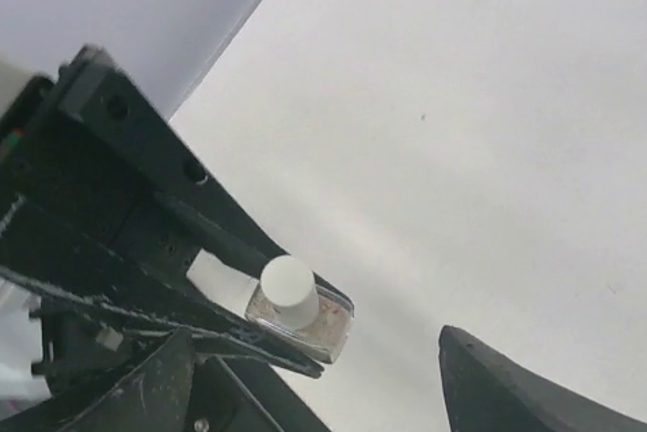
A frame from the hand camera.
approach-axis distance from the gripper tips to the white cap ... 2 centimetres.
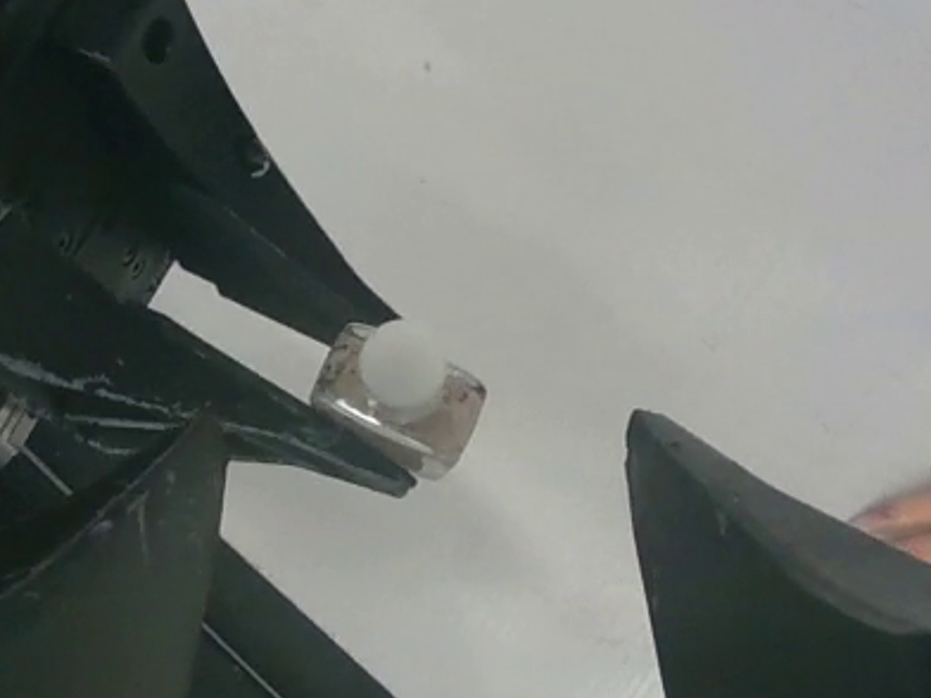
approach-axis distance from the gripper tips to the small polish bottle ... 3 centimetres.
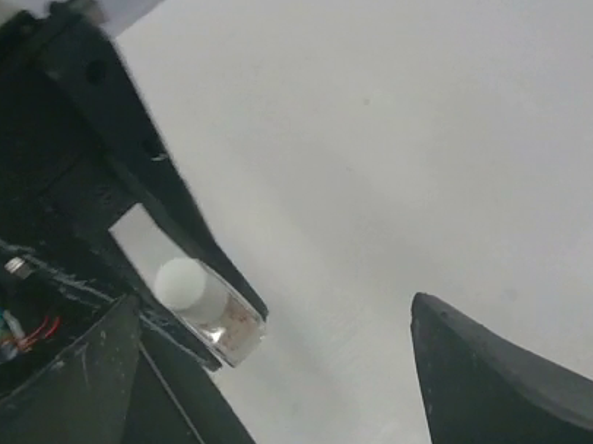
approach-axis distance from the gripper tips to the white cap at x=186, y=288 ... 2 centimetres.
